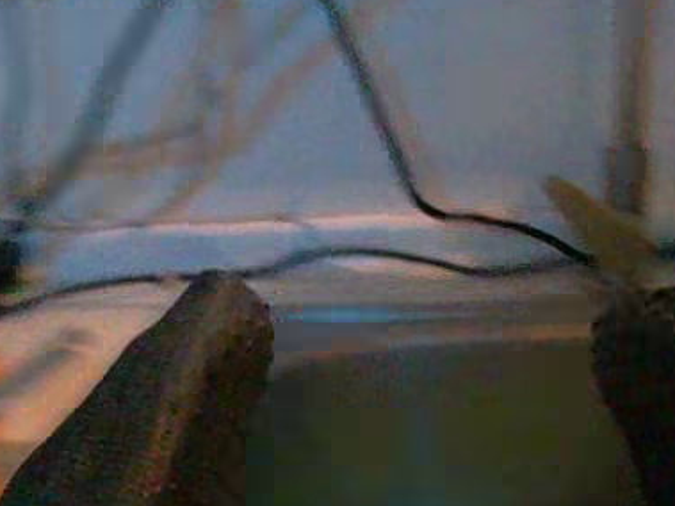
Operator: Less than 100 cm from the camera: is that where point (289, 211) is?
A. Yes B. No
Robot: A
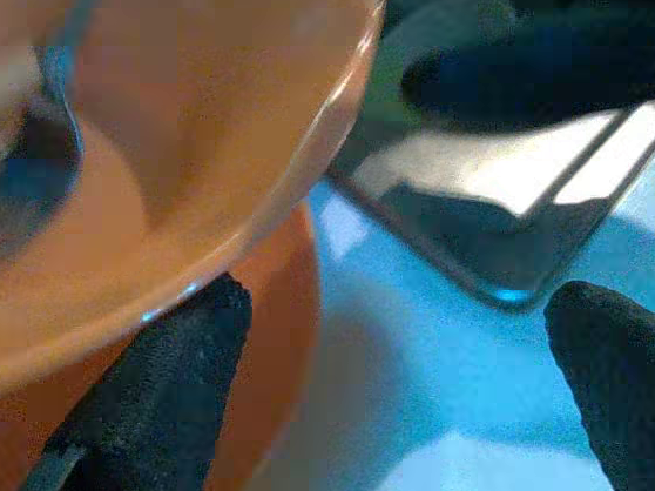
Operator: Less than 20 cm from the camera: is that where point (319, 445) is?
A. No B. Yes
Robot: B
